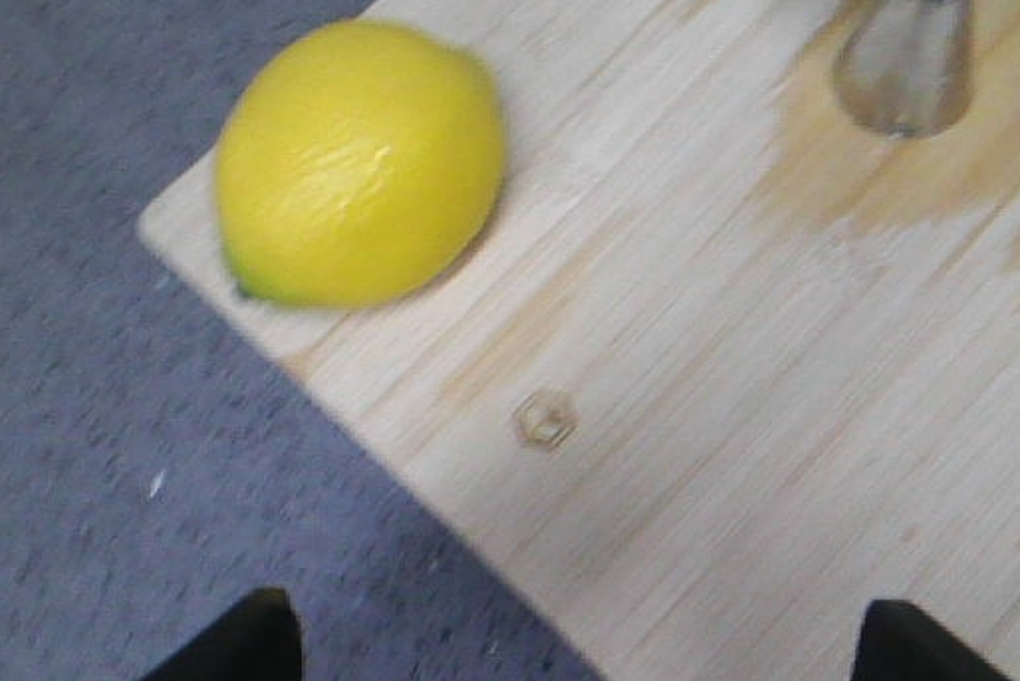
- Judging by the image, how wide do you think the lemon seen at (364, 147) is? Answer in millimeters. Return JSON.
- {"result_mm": 70}
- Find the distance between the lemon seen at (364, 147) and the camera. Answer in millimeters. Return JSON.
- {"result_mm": 229}
